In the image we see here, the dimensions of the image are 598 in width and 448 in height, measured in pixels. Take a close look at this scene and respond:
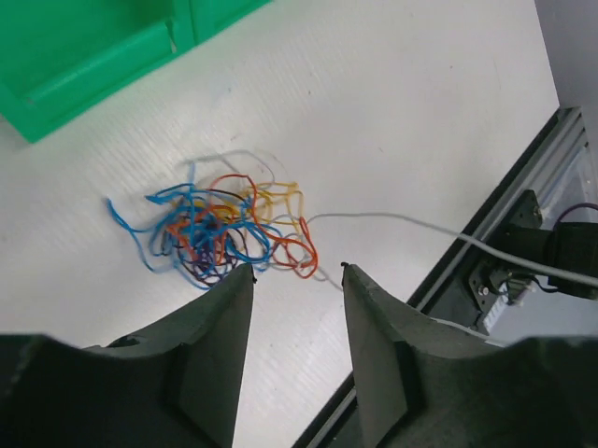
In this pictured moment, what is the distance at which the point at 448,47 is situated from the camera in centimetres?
42.9

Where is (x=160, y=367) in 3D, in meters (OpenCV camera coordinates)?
(-0.022, 0.021, 0.056)

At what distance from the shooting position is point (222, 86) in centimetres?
28.8

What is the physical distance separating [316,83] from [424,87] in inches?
5.95

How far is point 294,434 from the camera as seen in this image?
0.36 metres

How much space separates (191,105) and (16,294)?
17.3 centimetres

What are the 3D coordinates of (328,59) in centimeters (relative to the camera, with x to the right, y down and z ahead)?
(2.5, -15.9, 33.9)

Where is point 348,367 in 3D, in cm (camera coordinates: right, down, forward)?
(5.0, 14.7, 39.2)

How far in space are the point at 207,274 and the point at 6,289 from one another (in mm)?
129

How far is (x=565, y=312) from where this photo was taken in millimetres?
672

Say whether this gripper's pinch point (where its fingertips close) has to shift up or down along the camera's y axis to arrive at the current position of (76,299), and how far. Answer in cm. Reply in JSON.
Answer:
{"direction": "down", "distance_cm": 3.0}

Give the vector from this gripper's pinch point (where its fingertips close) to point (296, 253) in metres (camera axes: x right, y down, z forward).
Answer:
(-0.002, 0.005, 0.191)

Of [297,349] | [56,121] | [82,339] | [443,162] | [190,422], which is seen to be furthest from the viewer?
[443,162]

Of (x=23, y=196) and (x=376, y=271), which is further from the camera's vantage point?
(x=376, y=271)

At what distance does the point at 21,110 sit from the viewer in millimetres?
184

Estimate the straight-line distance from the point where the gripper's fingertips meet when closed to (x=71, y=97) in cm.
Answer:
16.5

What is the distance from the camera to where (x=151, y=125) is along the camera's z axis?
26.3cm

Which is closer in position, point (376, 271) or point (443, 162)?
point (376, 271)

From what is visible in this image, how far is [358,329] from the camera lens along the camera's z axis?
4.64 inches

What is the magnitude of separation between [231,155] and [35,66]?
0.445 feet

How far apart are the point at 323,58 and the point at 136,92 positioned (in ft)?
0.56

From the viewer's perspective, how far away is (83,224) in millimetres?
245

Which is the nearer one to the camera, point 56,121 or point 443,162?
point 56,121

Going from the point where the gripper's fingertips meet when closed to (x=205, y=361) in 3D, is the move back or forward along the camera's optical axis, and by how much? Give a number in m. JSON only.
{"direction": "back", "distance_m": 0.068}

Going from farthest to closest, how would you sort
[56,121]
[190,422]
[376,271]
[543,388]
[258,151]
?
[376,271] → [258,151] → [56,121] → [190,422] → [543,388]

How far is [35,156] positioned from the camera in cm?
22.7

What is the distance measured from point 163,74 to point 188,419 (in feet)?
0.84
